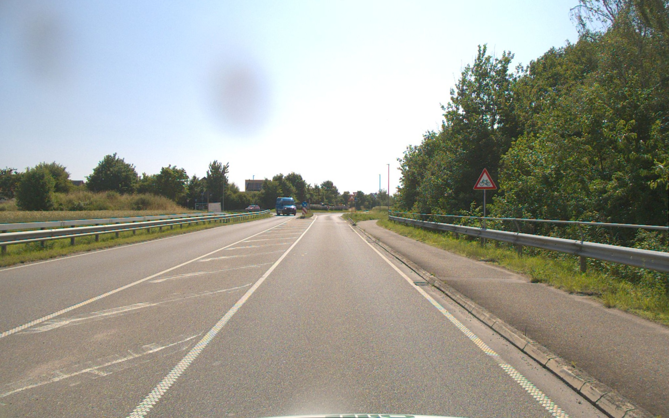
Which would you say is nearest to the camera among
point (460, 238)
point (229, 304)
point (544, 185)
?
point (229, 304)

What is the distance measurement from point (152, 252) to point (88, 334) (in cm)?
1208

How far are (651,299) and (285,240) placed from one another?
18647 mm

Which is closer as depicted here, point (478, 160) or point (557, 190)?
point (557, 190)

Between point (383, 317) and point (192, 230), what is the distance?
83.4 feet

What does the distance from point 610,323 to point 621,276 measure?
15.6 feet

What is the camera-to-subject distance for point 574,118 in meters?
18.2

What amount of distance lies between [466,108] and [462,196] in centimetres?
637

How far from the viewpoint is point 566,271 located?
1157 centimetres

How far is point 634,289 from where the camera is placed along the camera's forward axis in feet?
33.0

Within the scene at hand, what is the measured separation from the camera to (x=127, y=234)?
26.0 m

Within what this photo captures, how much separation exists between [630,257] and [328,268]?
23.2 ft

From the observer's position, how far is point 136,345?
610cm

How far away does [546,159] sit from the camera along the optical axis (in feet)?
65.3

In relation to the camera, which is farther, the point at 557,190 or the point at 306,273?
the point at 557,190

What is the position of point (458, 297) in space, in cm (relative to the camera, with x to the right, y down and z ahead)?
(198, 147, 939)

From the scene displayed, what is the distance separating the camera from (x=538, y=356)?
580 centimetres

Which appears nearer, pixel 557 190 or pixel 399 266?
pixel 399 266

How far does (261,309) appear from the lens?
27.9ft

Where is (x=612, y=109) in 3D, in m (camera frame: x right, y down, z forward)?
(8.25, -2.76, 17.03)

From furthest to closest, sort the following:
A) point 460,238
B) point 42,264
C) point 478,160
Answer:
1. point 478,160
2. point 460,238
3. point 42,264

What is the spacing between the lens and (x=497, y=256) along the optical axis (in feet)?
53.4

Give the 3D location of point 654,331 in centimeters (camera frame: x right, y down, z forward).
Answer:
(384, 146, 686)
